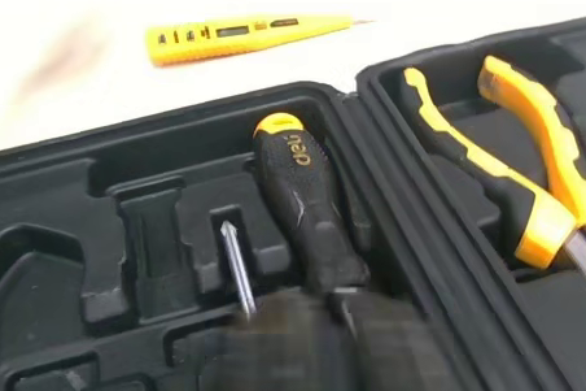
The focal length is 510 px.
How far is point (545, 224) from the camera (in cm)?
14.9
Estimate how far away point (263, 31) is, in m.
0.263
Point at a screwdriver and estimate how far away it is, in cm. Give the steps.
Location: (228, 37)
Opposite edges: (146, 48), (351, 18)
Size in pixels = sqrt((351 - 146)^2 + (48 - 18)^2) = 207 px
True size ≈ 10.9 cm
Depth = focal length * true size / size in pixels = 510 * 10.9 / 207 = 26.9 cm
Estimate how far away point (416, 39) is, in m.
0.254
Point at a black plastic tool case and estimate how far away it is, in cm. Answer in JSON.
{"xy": [56, 299], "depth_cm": 16.4}
